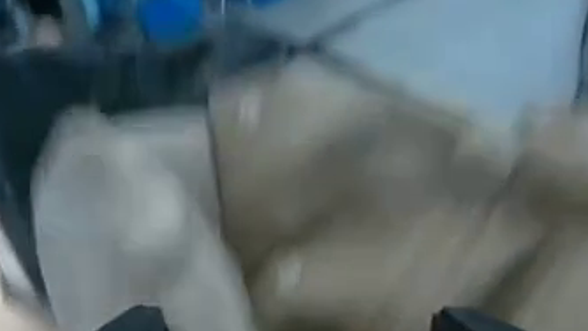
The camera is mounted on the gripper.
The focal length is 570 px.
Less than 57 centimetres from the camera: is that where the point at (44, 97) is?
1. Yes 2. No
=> 1. Yes
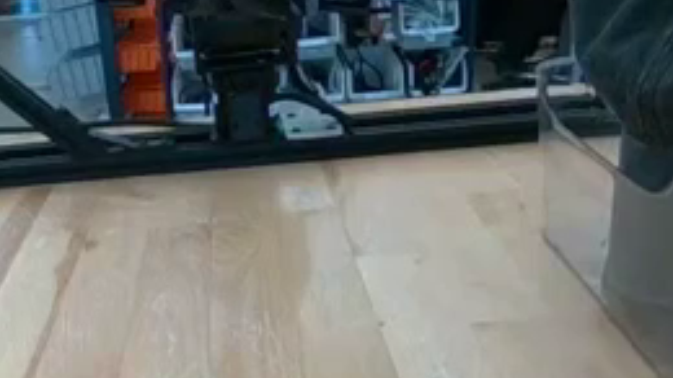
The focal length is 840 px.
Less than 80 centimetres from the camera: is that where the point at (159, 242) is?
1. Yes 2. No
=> 1. Yes
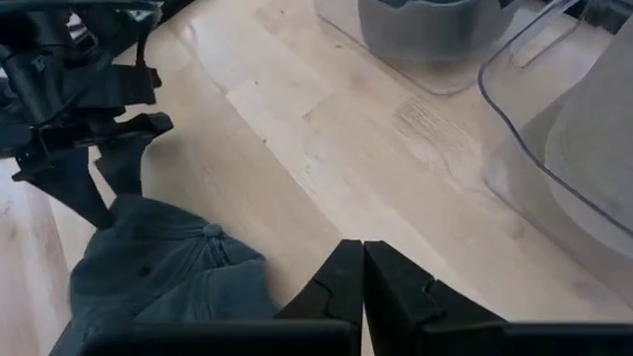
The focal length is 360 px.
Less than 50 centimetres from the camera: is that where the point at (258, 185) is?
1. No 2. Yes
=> 2. Yes
